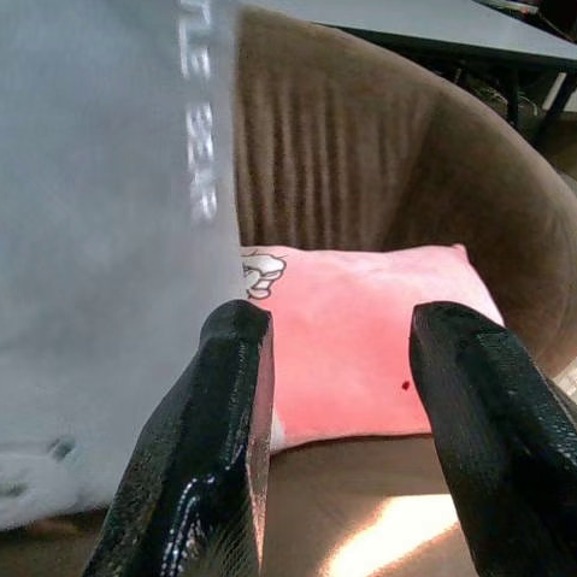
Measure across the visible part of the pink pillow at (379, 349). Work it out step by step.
Actual size ≈ 19.1 cm
Endpoints: (368, 253), (389, 434)
Apparent size = √((389 − 368)² + (434 − 253)²) = 182 px
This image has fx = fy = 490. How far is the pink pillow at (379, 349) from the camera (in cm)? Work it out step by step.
Depth = focal length × actual size / apparent size = 490 × 19.1 / 182 = 51.4 cm
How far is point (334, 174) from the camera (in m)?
0.634
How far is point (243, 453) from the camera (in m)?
0.061
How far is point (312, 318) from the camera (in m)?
0.470
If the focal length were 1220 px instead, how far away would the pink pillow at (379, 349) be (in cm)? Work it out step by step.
Depth = focal length × actual size / apparent size = 1220 × 19.1 / 182 = 128.0 cm
